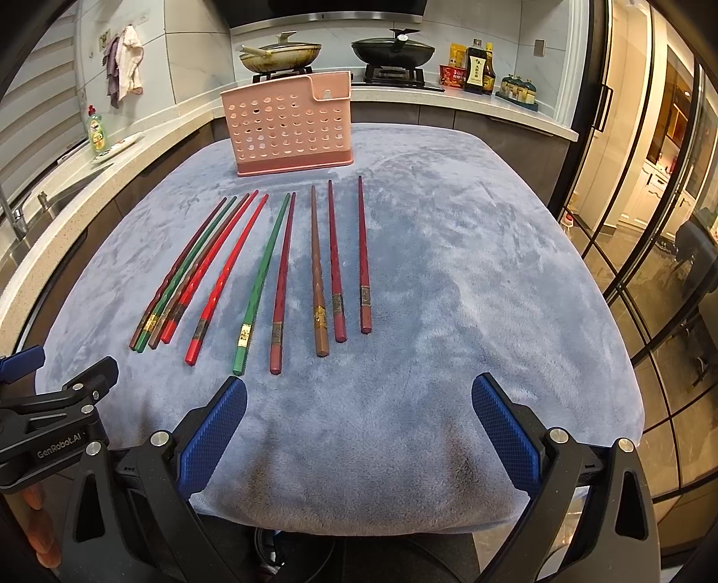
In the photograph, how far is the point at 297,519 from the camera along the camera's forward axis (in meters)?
0.115

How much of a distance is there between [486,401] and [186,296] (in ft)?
0.796

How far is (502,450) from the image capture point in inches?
3.15

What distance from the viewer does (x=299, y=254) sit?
0.251 metres

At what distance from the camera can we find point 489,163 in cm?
40.8

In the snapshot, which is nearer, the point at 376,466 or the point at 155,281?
the point at 376,466

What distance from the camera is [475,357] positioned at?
17.8 cm

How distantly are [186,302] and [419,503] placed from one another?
0.779 ft

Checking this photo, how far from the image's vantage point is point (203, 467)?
0.219 feet

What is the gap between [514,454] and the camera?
7.0 centimetres

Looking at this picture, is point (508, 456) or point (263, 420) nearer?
point (508, 456)

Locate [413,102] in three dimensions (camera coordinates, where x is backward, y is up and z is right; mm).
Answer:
(-679, 605, 159)

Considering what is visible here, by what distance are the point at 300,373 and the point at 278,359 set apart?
18 millimetres

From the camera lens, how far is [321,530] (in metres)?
0.112

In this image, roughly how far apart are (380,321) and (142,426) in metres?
0.201

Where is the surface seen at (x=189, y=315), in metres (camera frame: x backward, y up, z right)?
(-0.208, -0.012, -0.148)

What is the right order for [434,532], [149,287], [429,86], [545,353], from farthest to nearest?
[429,86], [149,287], [545,353], [434,532]

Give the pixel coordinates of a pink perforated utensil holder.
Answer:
[289,120]
